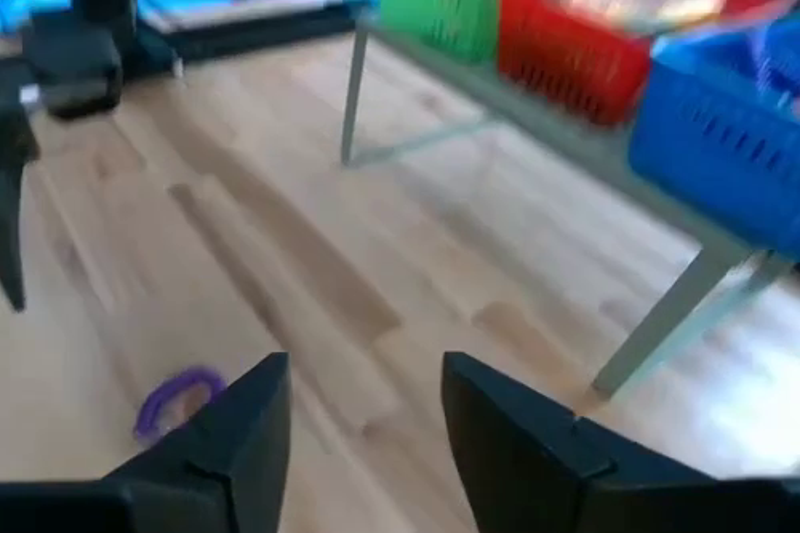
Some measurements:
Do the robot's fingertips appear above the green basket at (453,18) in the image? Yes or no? no
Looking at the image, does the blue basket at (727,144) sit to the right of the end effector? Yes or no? yes
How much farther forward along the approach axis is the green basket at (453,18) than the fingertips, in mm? 288 millimeters
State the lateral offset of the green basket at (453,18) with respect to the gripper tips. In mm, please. right: 73 millimeters
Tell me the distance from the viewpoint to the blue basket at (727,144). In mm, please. 222 millimeters
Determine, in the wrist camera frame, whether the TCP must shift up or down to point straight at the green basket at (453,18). up
